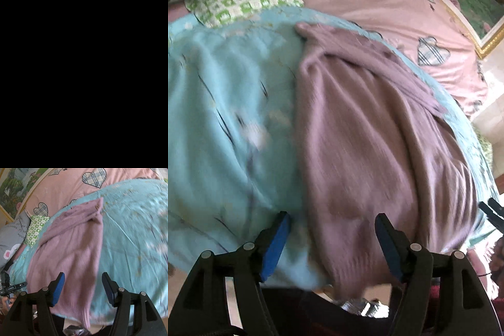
**Question:** What's the distance from my viewpoint to the green checked pillow at <35, 230>? Use a full sentence.
**Answer:** The depth at the green checked pillow at <35, 230> is 69.7 centimetres.

**Question:** Is the light blue floral sheet at <141, 240> farther from the camera than the spot at pixel <28, 229>, or is it the other way around? Use a full sentence.
**Answer:** Between the light blue floral sheet at <141, 240> and the spot at pixel <28, 229>, the more distant from the lens is the spot at pixel <28, 229>.

**Question:** How far off is the spot at pixel <135, 259> from whoever took this picture? Use a full sentence.
**Answer:** The spot at pixel <135, 259> sits 12.2 centimetres from the camera.

